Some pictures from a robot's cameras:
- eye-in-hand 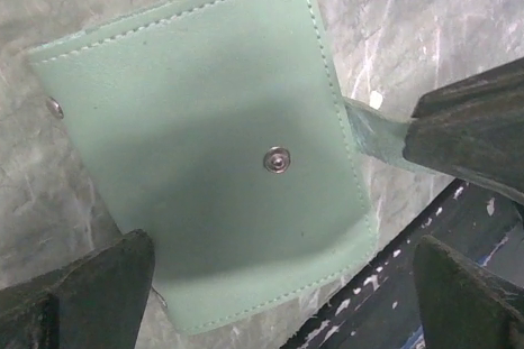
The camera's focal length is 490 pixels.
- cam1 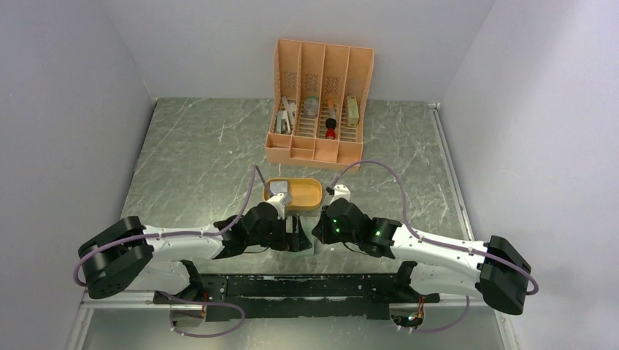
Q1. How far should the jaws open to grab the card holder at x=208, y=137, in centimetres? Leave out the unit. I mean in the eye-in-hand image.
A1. 7.7

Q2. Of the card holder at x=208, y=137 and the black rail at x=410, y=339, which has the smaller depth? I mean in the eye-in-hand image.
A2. card holder

